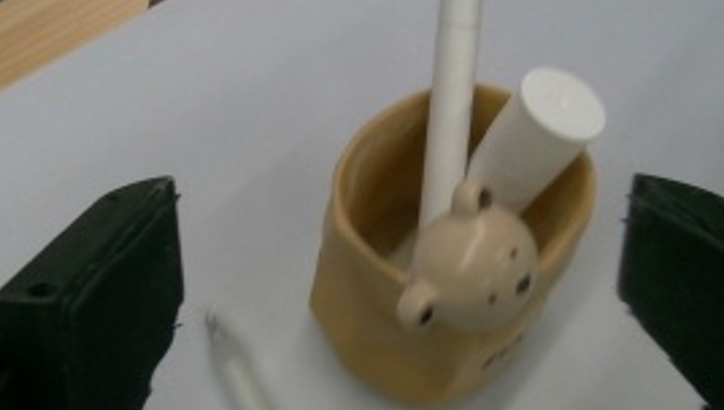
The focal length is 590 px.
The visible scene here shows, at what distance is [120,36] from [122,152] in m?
0.081

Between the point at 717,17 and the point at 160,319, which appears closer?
the point at 160,319

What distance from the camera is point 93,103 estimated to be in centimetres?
27.7

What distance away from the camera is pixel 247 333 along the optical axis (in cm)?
21.9

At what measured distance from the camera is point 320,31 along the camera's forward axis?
0.310m

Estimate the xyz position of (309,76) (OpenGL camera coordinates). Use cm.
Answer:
(-2.7, 6.5, -29.2)

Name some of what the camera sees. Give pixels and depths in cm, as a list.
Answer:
- thin white pen [455, 82]: 17.3 cm
- tan cup [379, 319]: 16.7 cm
- thicker white marker [538, 138]: 15.3 cm

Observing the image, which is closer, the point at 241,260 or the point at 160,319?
the point at 160,319

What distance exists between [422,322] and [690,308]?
5.8cm

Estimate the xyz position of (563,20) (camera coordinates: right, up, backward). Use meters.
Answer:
(0.110, 0.102, -0.322)

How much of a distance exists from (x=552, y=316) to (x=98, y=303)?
193 mm

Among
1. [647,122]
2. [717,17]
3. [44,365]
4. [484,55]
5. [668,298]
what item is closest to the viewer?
[44,365]

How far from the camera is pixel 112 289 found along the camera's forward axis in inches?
2.75

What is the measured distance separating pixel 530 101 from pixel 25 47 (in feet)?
0.993

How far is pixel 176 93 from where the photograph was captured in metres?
0.283

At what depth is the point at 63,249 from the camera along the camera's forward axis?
0.071 meters

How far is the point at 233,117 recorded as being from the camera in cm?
27.5

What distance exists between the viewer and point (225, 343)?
0.215m
